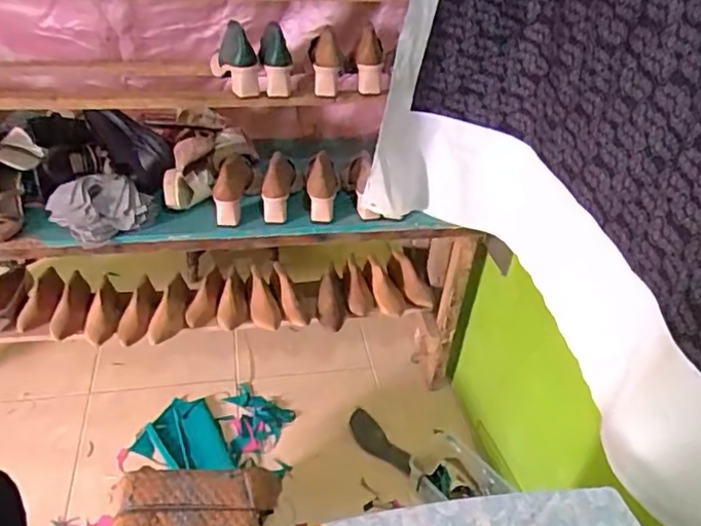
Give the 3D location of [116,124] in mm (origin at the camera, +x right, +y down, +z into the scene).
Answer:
(-523, -309, 1344)

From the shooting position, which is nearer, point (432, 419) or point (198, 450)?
point (198, 450)

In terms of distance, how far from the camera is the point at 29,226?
1239 millimetres

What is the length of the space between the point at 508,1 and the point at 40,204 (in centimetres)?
104.3

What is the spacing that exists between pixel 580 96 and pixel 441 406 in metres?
1.08

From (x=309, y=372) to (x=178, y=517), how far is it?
71.6cm

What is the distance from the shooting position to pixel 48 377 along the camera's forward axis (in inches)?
73.71

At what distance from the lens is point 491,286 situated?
162.7 centimetres

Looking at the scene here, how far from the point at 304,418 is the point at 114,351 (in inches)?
24.70

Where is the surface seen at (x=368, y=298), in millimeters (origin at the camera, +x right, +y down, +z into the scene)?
(50, 98, 1662)

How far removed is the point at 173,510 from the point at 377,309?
746 mm

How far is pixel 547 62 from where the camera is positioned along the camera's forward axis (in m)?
1.19

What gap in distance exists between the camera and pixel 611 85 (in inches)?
37.88

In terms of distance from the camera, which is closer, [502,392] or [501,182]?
[501,182]

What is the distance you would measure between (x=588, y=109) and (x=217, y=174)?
2.521 feet

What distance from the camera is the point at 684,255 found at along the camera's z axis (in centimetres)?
76.8

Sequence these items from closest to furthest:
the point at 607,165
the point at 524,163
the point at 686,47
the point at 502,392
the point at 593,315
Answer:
the point at 686,47
the point at 607,165
the point at 593,315
the point at 524,163
the point at 502,392

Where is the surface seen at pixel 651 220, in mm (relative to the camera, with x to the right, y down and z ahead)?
(430, -61, 859)

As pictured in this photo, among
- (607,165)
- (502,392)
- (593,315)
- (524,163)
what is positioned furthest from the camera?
(502,392)

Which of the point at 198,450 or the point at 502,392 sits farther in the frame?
the point at 502,392

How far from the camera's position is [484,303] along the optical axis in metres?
1.66

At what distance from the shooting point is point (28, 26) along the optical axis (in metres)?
1.44

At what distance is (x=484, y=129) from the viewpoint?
1290 millimetres
